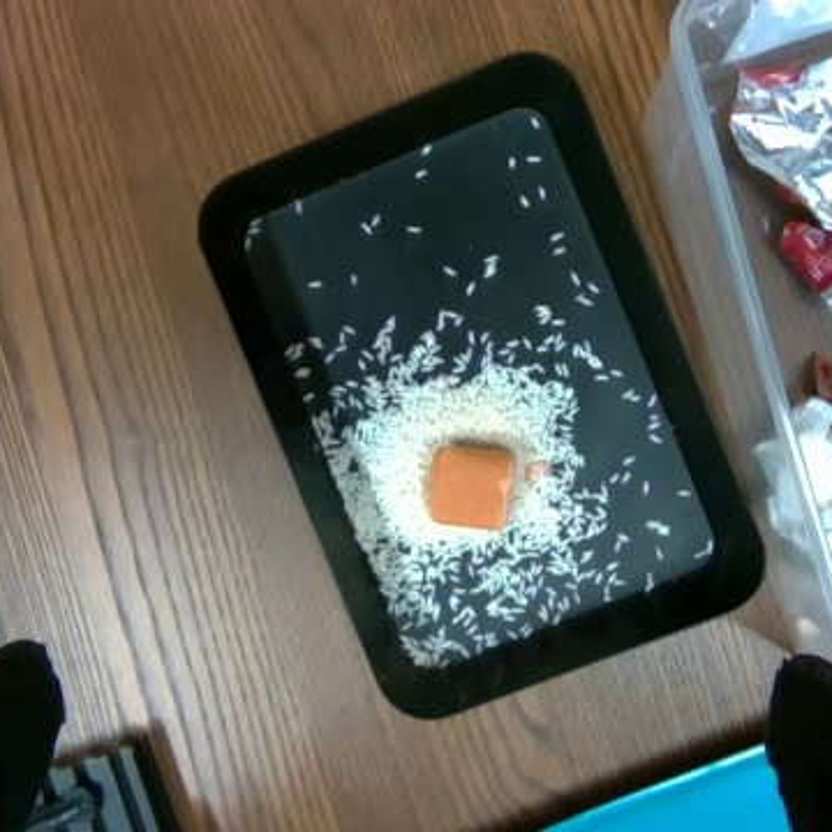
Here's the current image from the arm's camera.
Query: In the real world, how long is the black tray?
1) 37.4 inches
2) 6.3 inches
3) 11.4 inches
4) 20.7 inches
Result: 3
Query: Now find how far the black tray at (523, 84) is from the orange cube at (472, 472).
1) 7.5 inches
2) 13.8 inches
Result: 1
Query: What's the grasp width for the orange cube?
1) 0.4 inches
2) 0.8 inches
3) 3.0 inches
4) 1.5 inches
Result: 4
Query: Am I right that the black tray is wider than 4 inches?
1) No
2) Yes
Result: 2
